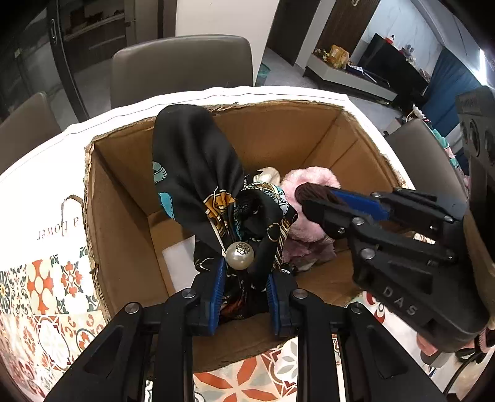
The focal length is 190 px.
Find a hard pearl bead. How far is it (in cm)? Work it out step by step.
Pixel: (239, 254)
Edge pixels: (228, 246), (250, 264)
Span in the image = sqrt((250 - 228)**2 + (264 - 246)**2) = 28 px
True span ~ 1.5 cm
Distance from the camera = focal length * true span / span in the image = 190 * 1.5 / 28 = 10.2 cm
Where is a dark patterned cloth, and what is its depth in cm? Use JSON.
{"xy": [205, 190], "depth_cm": 10.6}
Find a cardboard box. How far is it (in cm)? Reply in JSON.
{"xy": [129, 231], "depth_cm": 13.6}
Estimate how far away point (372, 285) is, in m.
0.064
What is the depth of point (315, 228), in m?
0.176
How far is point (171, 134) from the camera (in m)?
0.103
